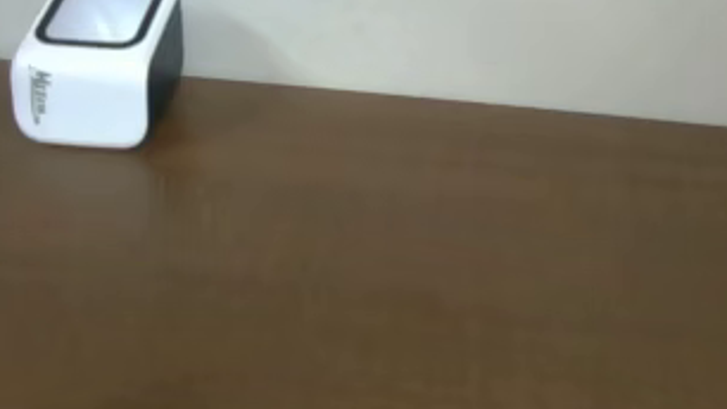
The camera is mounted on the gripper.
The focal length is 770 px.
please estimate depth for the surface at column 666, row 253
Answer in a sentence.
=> Its depth is about 444 mm.
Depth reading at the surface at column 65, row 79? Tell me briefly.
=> Close to 510 mm.
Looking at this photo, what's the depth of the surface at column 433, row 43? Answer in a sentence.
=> Its depth is about 605 mm.
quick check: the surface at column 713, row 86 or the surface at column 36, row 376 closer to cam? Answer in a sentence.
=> The closer one is the surface at column 36, row 376.
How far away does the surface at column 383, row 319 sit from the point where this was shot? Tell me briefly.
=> Somewhere near 387 mm.
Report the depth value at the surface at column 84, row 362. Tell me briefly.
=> Approximately 356 mm.
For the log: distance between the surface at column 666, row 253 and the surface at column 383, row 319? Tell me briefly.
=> Somewhere around 180 mm.
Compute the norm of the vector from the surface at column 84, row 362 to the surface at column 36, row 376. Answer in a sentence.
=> It's about 20 mm.
